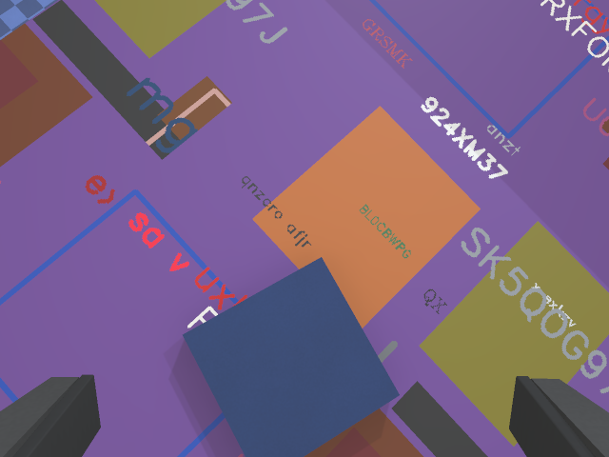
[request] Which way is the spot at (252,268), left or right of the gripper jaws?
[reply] For alignment with the spot at (252,268), the direction of travel is left.
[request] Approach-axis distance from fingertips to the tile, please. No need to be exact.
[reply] The forward offset of the tile from the gripper's fingertips along the approach axis is 6 cm.
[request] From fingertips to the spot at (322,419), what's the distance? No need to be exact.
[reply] The spot at (322,419) sits 7 cm from the gripper's fingertips.
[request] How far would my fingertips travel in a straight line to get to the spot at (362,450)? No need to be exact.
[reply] The Euclidean distance from the gripper fingertips to the spot at (362,450) is 9 cm.
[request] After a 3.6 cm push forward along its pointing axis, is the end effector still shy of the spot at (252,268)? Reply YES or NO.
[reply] YES
